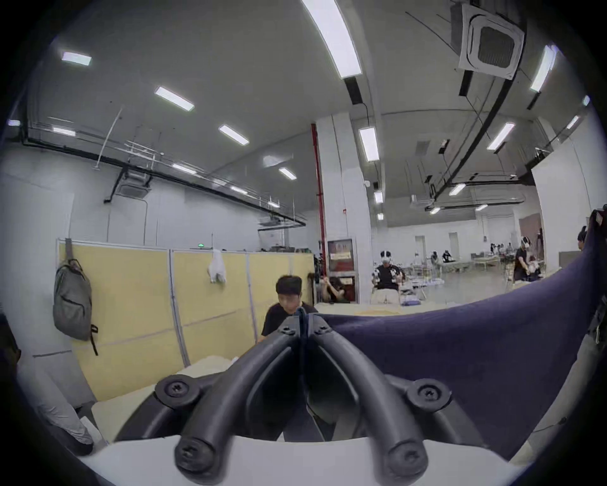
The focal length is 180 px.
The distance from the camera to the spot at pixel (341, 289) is 3.271m.
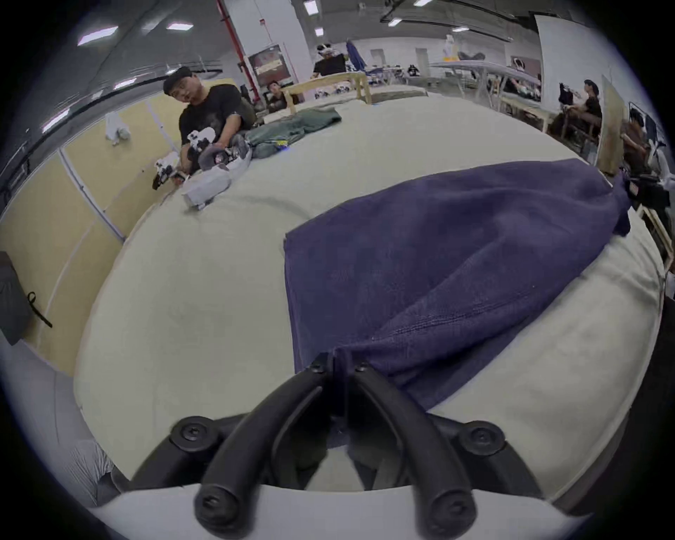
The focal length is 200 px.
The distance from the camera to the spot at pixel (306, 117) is 0.532m.
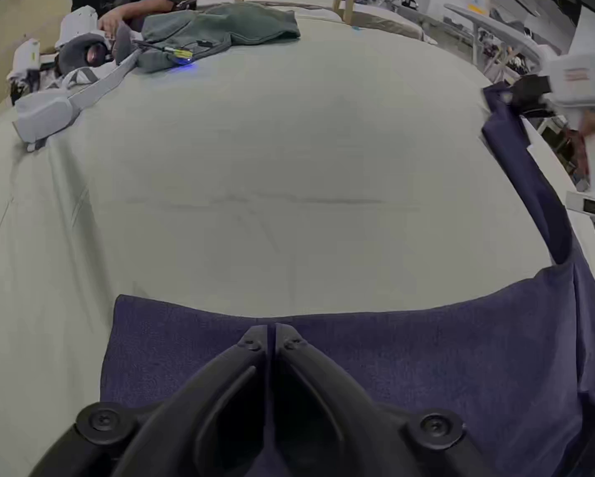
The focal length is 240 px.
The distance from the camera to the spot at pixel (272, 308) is 0.128m.
